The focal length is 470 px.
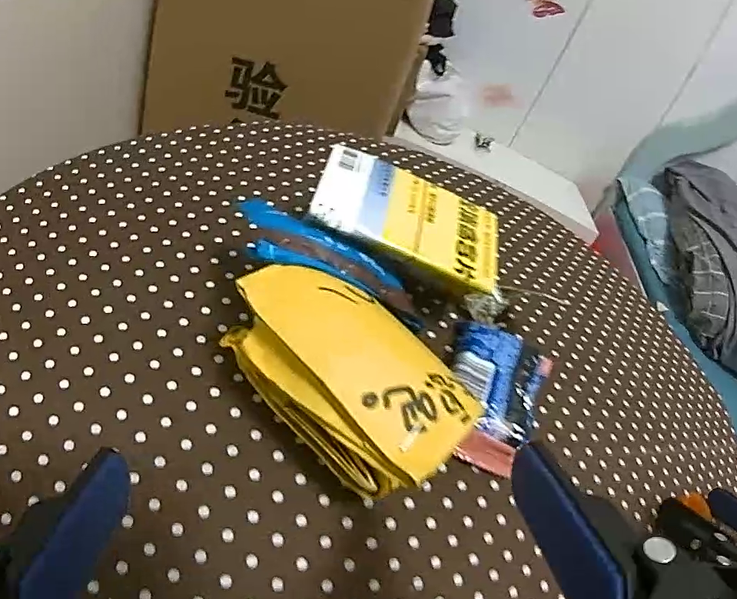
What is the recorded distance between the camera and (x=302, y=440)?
17.6cm

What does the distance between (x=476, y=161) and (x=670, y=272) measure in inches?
24.50

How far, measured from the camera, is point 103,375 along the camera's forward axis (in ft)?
0.530

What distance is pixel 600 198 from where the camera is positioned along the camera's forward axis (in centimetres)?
147.4

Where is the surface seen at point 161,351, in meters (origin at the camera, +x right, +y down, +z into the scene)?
(-0.084, 0.021, 0.179)

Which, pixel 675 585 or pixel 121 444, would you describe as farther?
pixel 121 444

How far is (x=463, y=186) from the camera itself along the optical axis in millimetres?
374

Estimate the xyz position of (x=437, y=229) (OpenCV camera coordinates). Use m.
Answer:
(0.033, -0.033, 0.224)

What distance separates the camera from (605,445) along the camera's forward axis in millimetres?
232

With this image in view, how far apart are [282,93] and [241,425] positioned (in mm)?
696

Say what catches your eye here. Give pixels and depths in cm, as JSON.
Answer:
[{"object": "yellow bag", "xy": [353, 373], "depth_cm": 15.0}, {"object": "yellow-white box", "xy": [415, 219], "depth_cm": 22.2}, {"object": "tall cardboard box", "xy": [284, 34], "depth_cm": 66.4}, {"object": "blue-brown wrapper", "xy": [315, 257], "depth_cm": 17.9}, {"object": "blue snack wrapper", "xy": [499, 373], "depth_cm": 21.2}]

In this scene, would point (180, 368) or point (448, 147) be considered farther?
point (448, 147)

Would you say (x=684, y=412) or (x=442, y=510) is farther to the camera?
(x=684, y=412)

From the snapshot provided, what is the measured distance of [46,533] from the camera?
6.3 cm

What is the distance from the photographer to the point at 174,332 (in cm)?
18.8

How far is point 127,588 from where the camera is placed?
0.114 metres

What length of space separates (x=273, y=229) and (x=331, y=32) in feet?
2.015

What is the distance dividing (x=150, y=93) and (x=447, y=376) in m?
0.838
